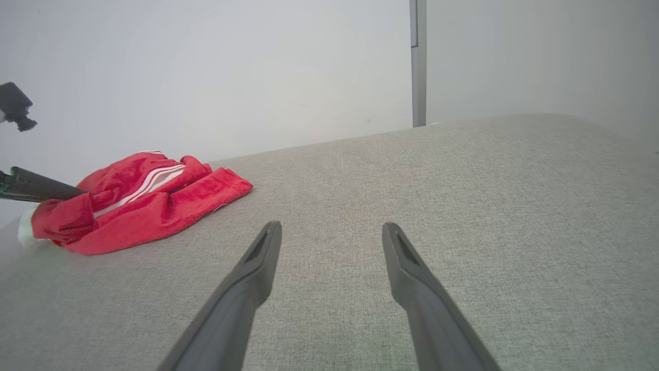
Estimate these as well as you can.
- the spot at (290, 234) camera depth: 23.8 cm
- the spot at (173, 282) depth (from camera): 22.0 cm
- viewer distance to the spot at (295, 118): 62.0 cm
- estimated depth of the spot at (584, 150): 27.0 cm
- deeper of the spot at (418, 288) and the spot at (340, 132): The spot at (340, 132)
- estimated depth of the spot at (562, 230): 19.0 cm
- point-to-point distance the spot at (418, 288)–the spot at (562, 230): 19.1 cm
